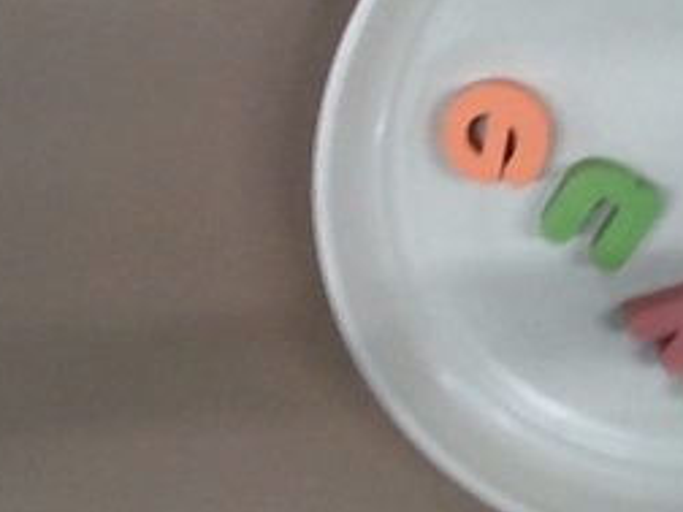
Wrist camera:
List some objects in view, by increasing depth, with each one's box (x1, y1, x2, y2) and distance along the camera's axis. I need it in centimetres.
orange foam letter: [442, 79, 553, 187]; 25.0 cm
green foam letter: [542, 157, 664, 271]; 25.5 cm

